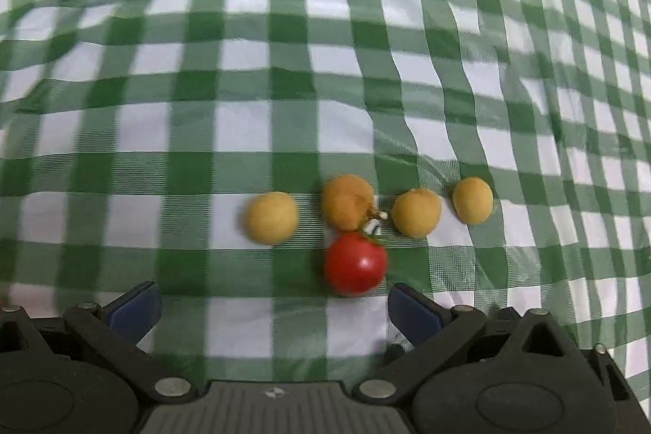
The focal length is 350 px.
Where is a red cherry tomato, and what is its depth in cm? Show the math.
Position in the image: (355, 261)
Opposite edges: (339, 292), (369, 239)
Size in pixels = √((369 − 339)² + (292 − 239)²) = 61 px
Real size ≈ 3.0 cm
Depth = focal length × real size ÷ size in pixels = 350 × 3.0 ÷ 61 = 17.2 cm
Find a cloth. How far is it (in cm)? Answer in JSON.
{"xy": [128, 64], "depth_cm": 21.1}
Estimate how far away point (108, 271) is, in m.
0.17
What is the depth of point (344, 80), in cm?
21.5
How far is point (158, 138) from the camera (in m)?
0.20
